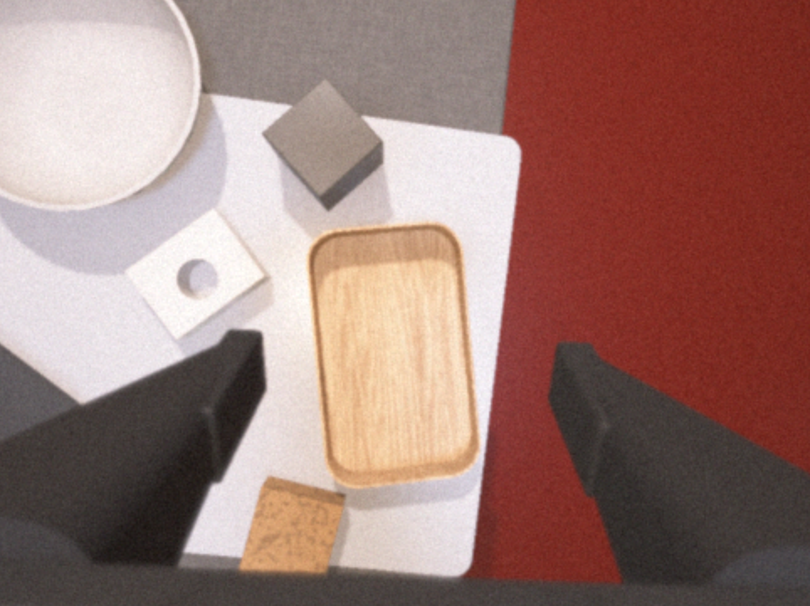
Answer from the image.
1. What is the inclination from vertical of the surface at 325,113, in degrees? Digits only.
90
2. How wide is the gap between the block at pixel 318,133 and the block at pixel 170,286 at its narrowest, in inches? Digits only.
2
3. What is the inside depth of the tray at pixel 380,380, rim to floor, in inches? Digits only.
1
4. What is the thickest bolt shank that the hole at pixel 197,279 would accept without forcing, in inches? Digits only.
1
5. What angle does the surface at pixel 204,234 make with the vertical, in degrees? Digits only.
90
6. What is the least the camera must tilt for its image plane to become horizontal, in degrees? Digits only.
3
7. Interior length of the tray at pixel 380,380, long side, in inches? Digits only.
6
